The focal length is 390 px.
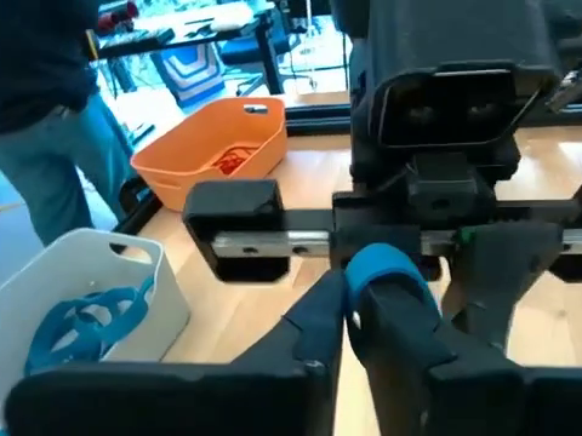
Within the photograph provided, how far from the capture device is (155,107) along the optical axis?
3.56m

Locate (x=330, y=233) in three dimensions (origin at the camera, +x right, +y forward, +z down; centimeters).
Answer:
(1.5, 14.7, 0.6)

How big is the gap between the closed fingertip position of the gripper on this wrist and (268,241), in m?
0.05

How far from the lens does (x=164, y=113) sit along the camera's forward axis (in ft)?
11.24

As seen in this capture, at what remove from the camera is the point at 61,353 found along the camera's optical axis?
1.129 ft

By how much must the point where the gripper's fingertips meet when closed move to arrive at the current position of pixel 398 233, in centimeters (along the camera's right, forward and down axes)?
(1.8, 1.7, -1.5)

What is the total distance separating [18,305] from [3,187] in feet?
10.67

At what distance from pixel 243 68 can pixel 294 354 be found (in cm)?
303.6

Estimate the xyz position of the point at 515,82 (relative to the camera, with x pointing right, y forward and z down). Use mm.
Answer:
(61, 103, -37)

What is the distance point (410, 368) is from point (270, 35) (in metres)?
2.22

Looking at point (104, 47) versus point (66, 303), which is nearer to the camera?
point (66, 303)

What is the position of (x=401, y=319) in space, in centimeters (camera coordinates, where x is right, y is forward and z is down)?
(2.2, 7.5, 2.0)

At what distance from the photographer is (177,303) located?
361mm

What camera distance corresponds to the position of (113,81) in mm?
3705

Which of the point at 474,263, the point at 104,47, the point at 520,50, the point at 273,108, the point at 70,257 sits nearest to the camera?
the point at 520,50

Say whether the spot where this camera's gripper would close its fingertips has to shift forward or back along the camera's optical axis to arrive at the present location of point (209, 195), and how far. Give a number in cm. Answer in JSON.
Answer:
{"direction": "forward", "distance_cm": 3.1}

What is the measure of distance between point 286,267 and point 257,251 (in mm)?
25

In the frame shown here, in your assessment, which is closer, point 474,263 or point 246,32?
point 474,263

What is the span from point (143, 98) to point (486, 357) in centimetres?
415.7

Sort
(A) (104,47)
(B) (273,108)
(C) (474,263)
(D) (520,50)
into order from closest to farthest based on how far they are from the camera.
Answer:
(D) (520,50) < (C) (474,263) < (B) (273,108) < (A) (104,47)

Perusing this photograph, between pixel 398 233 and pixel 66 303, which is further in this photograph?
pixel 66 303

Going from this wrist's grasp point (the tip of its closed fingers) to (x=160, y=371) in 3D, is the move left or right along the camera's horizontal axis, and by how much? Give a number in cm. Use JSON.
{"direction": "left", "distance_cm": 2.9}

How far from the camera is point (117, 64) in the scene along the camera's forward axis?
3.71 metres

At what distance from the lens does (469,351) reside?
2.45 inches

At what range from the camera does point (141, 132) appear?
318.4cm

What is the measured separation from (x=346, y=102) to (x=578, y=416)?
0.66 metres

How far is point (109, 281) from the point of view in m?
0.42
